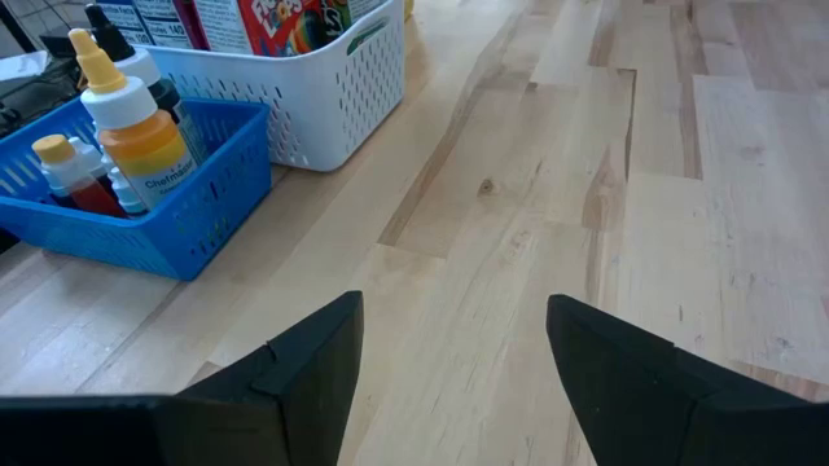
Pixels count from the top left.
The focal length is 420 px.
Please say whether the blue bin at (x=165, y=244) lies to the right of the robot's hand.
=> No
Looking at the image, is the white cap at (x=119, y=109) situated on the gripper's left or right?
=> left
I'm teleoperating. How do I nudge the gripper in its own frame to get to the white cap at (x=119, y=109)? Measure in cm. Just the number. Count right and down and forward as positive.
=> (-14.9, -4.5, 10.4)
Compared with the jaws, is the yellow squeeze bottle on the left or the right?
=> left
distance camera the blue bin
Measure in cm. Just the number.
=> 20.5
